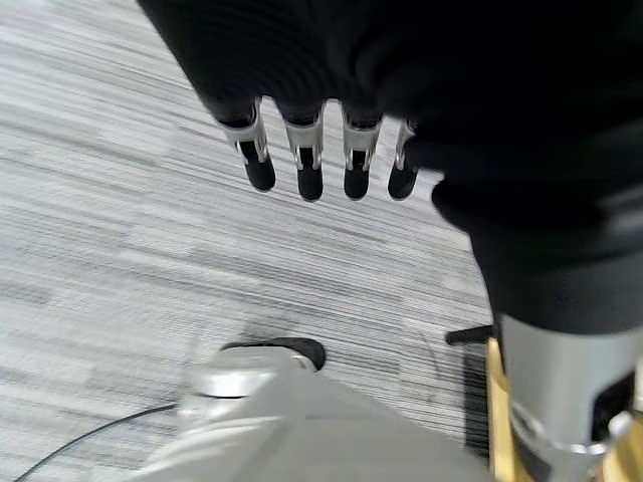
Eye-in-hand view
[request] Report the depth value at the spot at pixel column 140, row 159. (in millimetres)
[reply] 593 mm.
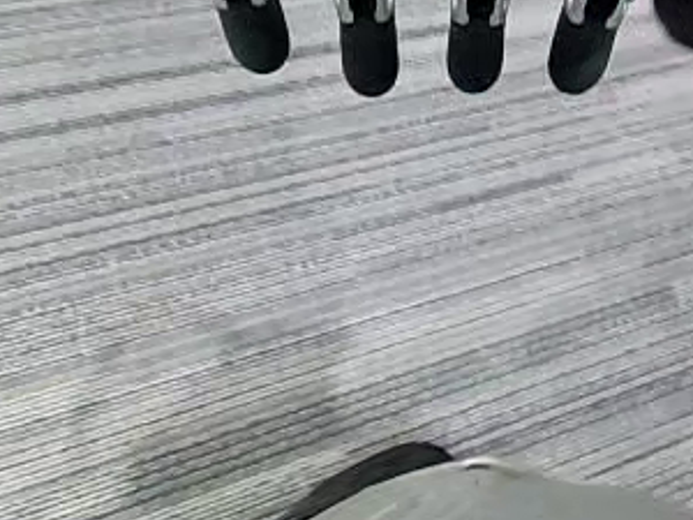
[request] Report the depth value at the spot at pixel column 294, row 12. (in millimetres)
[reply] 582 mm.
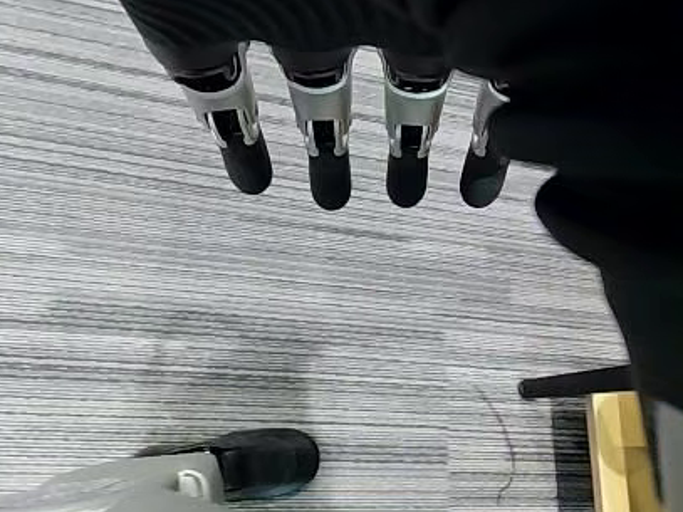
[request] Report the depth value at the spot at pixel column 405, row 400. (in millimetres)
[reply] 571 mm.
